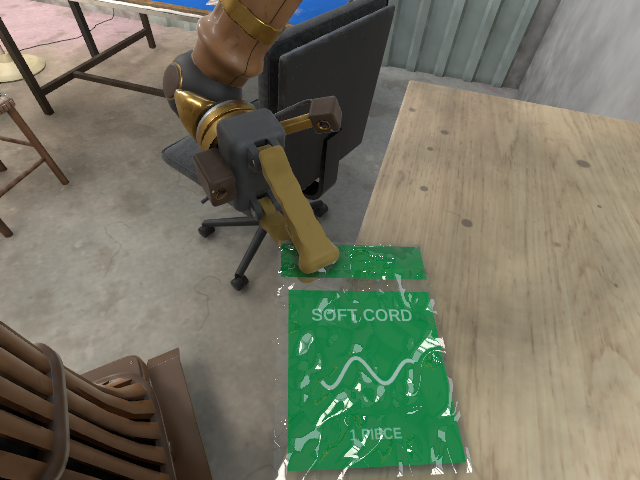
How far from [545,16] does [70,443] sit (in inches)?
112.70

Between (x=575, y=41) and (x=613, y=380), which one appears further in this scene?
(x=575, y=41)

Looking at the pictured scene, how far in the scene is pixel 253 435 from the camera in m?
1.023

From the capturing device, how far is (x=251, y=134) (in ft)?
0.878

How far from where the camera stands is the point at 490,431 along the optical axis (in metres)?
0.230

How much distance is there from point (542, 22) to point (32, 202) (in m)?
2.914

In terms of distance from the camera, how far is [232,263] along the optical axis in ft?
4.626

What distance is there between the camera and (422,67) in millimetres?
2553

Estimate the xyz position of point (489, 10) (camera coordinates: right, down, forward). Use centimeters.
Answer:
(103.2, -139.7, 217.8)

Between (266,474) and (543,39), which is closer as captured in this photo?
(266,474)

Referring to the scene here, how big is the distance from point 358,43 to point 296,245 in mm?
699

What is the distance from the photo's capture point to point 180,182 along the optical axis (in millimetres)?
1701

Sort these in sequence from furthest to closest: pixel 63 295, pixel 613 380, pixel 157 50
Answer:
pixel 157 50 > pixel 63 295 > pixel 613 380

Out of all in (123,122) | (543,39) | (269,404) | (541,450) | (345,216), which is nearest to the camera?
(541,450)

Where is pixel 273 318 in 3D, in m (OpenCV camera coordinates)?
(-0.164, 0.277, 1.264)

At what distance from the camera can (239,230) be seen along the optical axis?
152.3cm

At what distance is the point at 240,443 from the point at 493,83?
262.8cm

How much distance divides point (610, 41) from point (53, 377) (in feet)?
6.384

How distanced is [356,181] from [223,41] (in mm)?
1499

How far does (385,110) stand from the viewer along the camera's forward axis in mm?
2212

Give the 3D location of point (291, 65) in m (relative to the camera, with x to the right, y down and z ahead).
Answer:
(-0.052, -0.317, 0.650)

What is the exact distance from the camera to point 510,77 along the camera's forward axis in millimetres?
2431

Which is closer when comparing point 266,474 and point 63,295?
point 266,474
